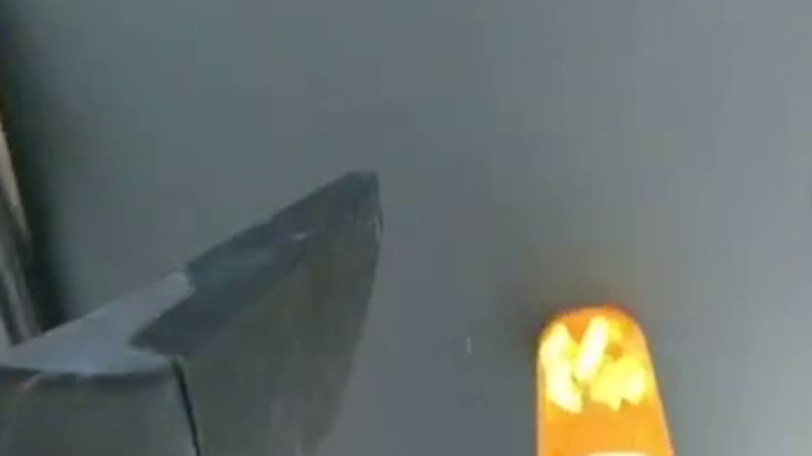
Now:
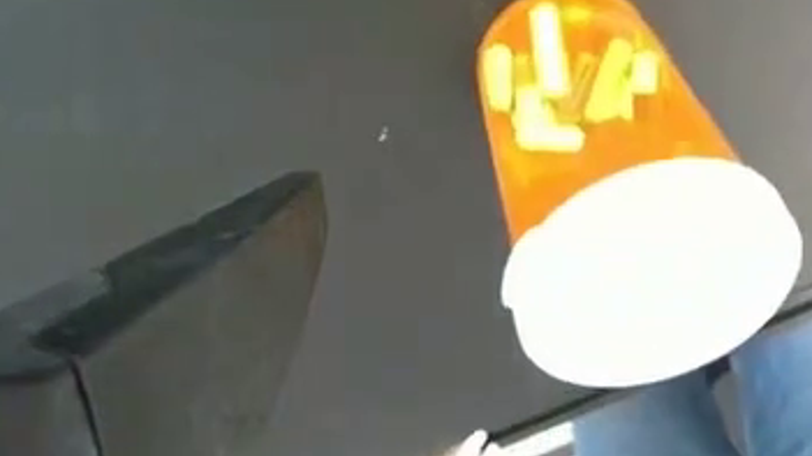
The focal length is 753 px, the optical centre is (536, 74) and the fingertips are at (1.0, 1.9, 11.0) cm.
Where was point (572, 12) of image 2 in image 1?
[612, 332]
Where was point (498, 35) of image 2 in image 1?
[566, 322]
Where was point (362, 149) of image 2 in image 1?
[444, 348]
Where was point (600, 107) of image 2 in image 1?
[600, 392]
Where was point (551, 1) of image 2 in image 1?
[604, 317]
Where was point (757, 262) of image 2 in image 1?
out of view
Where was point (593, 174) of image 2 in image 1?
[590, 447]
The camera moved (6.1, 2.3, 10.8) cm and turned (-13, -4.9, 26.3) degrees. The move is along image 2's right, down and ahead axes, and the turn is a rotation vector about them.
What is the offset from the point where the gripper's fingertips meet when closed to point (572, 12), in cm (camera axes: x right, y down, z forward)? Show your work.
In image 1: (612, 332)
Lens distortion: small
Corrected for the turn = (612, 332) rotated by (13, 4.9, -26.3) degrees = (738, 88)
Disparity in x = 738 − 572 = 166 px
Pixels from centre = 738 − 536 = 202 px
Depth = (focal length × move right − pixels from centre × move ahead) ÷ disparity = (753 × 6.1 − 202 × 10.8) ÷ 166 = (4593.3 − 2181.6) ÷ 166 = 2411.7 ÷ 166 = 14.5 cm
Right of the camera = (x − centre x) × depth ÷ focal length = (572 − 536) × 14.5 ÷ 753 = 0.7 cm
Down from the camera = (y − centre y) × depth ÷ focal length = (12 − 74) × 14.5 ÷ 753 = -1.2 cm
Offset = (right, down, depth) − fingertips = (0.7, -1.2, 14.5) − (1.0, 1.9, 11.0) = (-0.3, -3.1, 3.5) cm
If I closed now, would that point be between the fingertips? no
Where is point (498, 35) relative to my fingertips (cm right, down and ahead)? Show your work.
In image 1: (566, 322)
Lens distortion: small
Corrected for the turn = (566, 322) rotated by (13, 4.9, -26.3) degrees = (692, 99)
Disparity in x = 692 − 498 = 194 px
Pixels from centre = 692 − 536 = 156 px
Depth = (focal length × move right − pixels from centre × move ahead) ÷ disparity = (753 × 6.1 − 156 × 10.8) ÷ 194 = (4593.3 − 1684.8) ÷ 194 = 2908.5 ÷ 194 = 15.0 cm
Right of the camera = (x − centre x) × depth ÷ focal length = (498 − 536) × 15.0 ÷ 753 = -0.8 cm
Down from the camera = (y − centre y) × depth ÷ focal length = (35 − 74) × 15.0 ÷ 753 = -0.8 cm
Offset = (right, down, depth) − fingertips = (-0.8, -0.8, 15.0) − (1.0, 1.9, 11.0) = (-1.8, -2.7, 4.0) cm
If I closed now, would that point be between the fingertips? no
